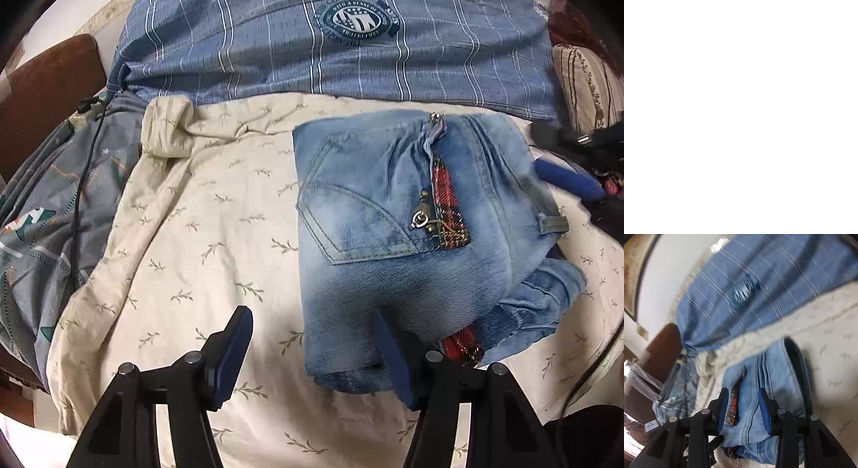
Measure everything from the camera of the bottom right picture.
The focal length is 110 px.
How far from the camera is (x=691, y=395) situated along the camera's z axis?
461mm

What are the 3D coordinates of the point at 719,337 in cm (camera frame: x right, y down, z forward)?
(-10.7, -6.6, 53.7)

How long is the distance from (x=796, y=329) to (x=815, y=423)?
273mm

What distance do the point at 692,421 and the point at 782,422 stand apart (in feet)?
0.214

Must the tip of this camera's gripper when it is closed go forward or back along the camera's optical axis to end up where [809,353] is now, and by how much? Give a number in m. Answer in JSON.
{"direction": "forward", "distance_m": 0.079}

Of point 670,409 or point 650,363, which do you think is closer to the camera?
point 670,409

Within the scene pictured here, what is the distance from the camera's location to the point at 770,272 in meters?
0.314

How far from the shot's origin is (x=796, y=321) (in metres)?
0.294

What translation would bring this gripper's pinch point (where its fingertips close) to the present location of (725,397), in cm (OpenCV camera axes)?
(-1.8, -0.1, -2.1)

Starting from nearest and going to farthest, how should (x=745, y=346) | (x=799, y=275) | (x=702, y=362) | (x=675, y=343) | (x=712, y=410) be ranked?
(x=712, y=410) < (x=799, y=275) < (x=745, y=346) < (x=702, y=362) < (x=675, y=343)

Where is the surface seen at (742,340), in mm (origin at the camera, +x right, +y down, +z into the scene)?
(7, -47, 483)

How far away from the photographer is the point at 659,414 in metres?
0.381

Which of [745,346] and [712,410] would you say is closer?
[712,410]

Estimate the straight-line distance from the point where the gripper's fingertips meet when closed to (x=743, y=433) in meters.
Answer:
0.075

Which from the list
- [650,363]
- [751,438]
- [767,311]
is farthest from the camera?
[650,363]

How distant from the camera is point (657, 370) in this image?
72.9 centimetres

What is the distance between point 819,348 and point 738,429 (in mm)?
221

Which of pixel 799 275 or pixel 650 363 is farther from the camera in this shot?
pixel 650 363

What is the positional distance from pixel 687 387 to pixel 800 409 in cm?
52.1

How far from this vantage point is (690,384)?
48.8 centimetres

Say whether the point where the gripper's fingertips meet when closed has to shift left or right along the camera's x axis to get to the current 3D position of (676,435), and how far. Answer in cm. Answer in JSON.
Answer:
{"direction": "left", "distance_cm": 4.5}

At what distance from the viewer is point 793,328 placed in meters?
0.292

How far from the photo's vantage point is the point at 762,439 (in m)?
0.108

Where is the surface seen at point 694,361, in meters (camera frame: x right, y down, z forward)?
(-0.278, 0.060, 0.623)

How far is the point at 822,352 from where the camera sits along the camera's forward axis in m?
0.177

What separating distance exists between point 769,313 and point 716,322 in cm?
24.6

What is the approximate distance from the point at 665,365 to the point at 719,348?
2.048 feet
